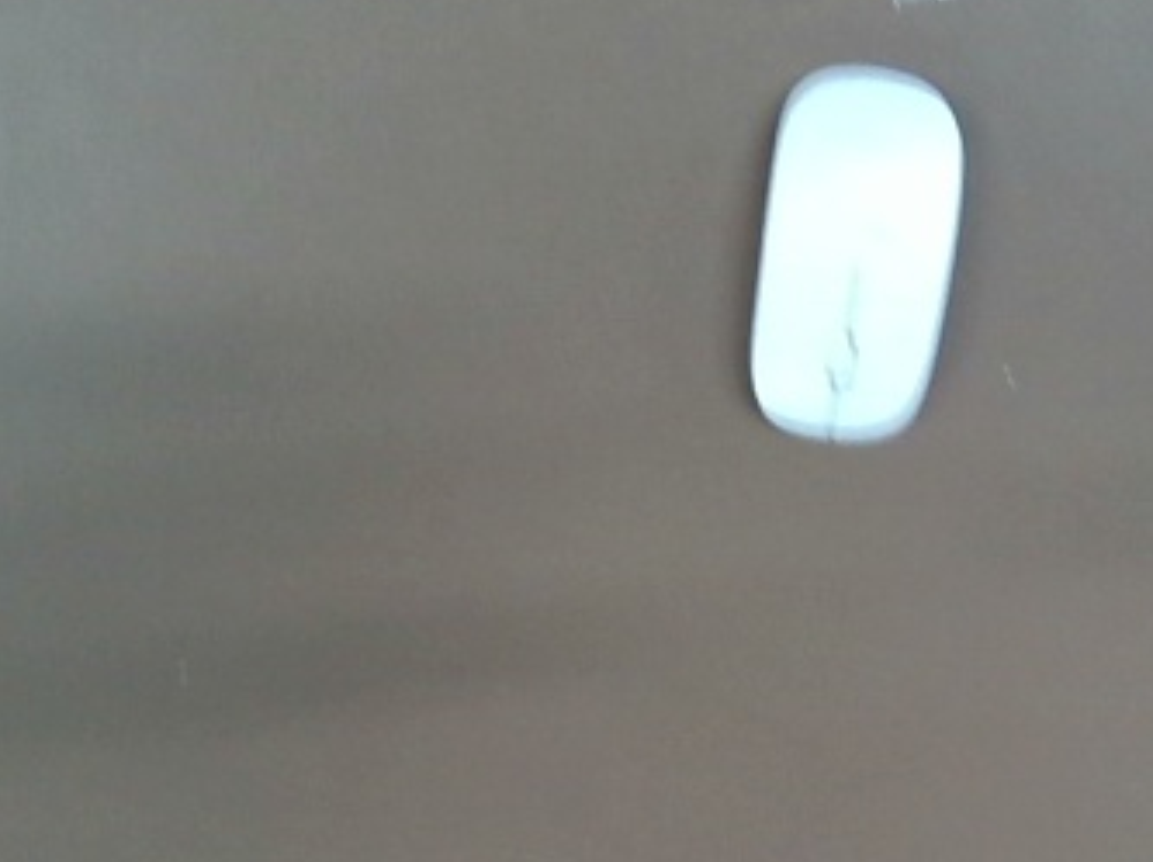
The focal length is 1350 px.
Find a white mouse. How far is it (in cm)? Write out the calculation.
Pixel: (867, 174)
Edges: (832, 441), (882, 71)
Apparent span = sqrt((882 - 832)**2 + (441 - 71)**2) = 373 px
Actual span ~ 11.5 cm
Distance = focal length * actual span / apparent span = 1350 * 11.5 / 373 = 41.6 cm
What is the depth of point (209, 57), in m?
0.411
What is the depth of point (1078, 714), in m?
0.485
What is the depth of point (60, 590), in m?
0.466
